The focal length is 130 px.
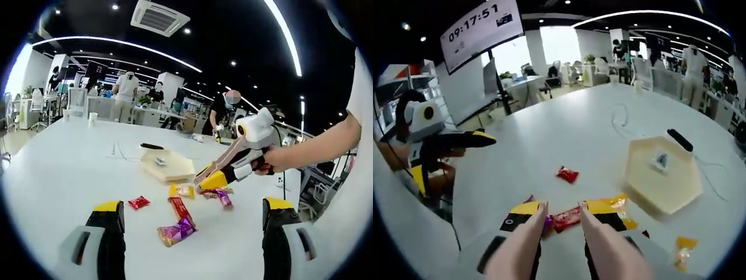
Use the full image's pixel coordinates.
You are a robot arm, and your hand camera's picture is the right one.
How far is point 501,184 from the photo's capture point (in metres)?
0.277

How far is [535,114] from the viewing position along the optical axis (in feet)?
1.922

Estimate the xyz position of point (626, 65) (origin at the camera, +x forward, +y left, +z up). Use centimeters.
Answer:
(304.1, -208.5, 236.0)

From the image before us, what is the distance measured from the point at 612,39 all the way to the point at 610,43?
1.551 ft

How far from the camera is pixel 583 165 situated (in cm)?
28.6

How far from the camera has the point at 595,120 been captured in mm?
441

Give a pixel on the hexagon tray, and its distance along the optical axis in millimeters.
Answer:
(662, 177), 198 millimeters

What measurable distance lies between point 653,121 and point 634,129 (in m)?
0.113

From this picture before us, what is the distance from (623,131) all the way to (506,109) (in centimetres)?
78.7

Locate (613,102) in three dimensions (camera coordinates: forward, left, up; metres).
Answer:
(0.565, -0.267, 0.187)

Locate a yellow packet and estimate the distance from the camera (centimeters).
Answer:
(615, 204), 18.2 centimeters

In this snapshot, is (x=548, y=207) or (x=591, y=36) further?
(x=591, y=36)

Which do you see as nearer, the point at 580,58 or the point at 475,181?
the point at 475,181

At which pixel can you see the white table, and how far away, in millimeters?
[567, 132], 409 millimeters

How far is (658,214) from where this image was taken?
0.147 m

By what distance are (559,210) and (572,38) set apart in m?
6.036

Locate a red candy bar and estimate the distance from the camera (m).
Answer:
(565, 219), 0.180 m

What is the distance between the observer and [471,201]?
0.237m

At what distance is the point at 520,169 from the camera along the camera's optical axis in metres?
0.310

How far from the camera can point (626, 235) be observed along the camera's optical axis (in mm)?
49

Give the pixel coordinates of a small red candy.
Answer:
[567,174]

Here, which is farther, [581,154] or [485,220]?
[581,154]
